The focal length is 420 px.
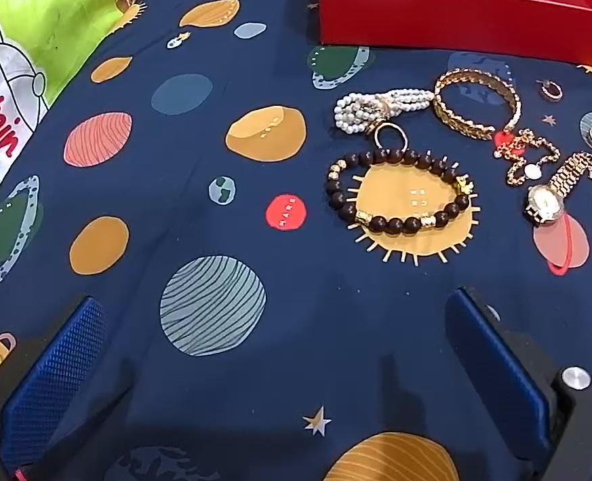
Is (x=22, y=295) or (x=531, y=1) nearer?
(x=22, y=295)

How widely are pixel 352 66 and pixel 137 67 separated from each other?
6.14 inches

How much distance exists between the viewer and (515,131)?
224mm

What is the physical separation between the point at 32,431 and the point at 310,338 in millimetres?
117

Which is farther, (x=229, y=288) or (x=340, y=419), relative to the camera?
(x=229, y=288)

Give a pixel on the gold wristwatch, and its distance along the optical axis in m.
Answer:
(546, 202), 0.191 m

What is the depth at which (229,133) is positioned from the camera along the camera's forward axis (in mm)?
230

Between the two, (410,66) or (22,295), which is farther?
(410,66)

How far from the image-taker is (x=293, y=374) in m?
0.163

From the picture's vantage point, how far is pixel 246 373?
163mm

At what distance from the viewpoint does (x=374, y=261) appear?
7.37 inches

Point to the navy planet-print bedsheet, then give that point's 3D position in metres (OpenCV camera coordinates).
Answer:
[203, 151], at (-0.051, -0.049, 0.223)

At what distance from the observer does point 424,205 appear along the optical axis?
201 mm

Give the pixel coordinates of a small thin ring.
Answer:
(390, 134)

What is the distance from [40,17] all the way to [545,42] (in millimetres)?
376

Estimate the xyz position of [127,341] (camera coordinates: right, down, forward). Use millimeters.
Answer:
(-73, 47, 170)

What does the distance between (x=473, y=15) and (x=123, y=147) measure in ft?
0.799

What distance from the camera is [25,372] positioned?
7.4cm

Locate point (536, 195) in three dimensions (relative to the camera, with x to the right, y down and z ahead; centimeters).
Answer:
(12.7, -1.9, 19.4)

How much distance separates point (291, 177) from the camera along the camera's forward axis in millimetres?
213

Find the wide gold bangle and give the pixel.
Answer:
[475, 104]
